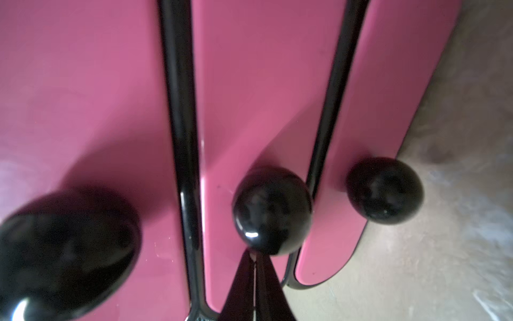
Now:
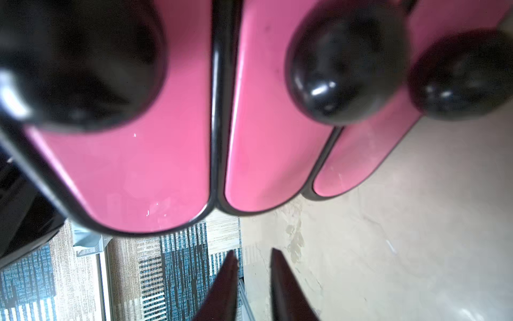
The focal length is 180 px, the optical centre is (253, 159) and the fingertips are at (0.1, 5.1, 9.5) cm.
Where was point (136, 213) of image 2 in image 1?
[145, 291]
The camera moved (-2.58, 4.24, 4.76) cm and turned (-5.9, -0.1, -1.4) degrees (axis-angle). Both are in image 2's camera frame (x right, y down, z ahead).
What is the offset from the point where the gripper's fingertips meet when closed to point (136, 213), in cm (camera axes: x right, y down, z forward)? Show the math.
In image 1: (145, 291)
Lens distortion: small, but non-square pixels can throw off triangulation
Estimated depth ≈ 7.9 cm
Right of the camera ≈ -5.1 cm
Down from the camera ≈ 2.2 cm
From the fingertips = (right, down, depth) − fingertips = (-5.1, 2.2, 7.9) − (0.1, 5.1, 9.5) = (-5.2, -2.9, -1.6) cm
Would closing now pinch that exact spot? no
